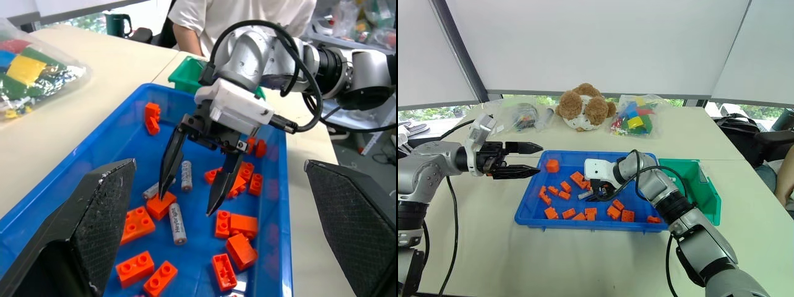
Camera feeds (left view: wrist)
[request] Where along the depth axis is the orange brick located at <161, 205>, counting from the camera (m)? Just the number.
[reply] 0.268
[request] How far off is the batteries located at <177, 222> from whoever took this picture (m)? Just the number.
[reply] 0.256
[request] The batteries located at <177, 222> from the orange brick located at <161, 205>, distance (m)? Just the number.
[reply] 0.028
